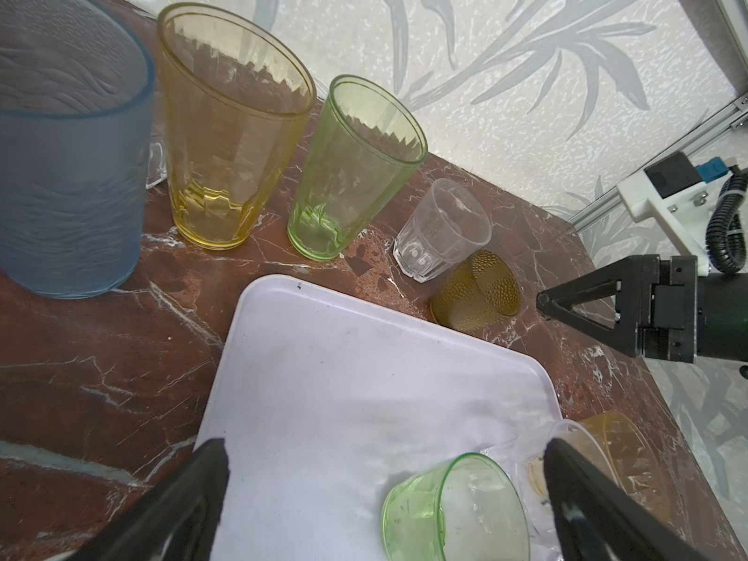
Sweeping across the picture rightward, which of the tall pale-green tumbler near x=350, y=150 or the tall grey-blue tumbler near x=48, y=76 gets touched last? The tall pale-green tumbler
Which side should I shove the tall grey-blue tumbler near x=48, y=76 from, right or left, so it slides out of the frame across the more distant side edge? Left
